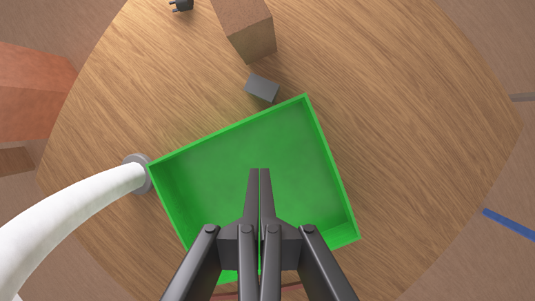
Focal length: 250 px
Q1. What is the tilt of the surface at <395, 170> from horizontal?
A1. ~0°.

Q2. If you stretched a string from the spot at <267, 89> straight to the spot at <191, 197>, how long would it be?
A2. ~10.4 inches.

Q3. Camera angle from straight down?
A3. ~8°.

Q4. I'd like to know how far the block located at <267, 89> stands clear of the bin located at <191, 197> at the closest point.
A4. ~0.4 inches.

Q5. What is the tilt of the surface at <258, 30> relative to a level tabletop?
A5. ~90°.

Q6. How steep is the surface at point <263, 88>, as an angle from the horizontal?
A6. ~0°.

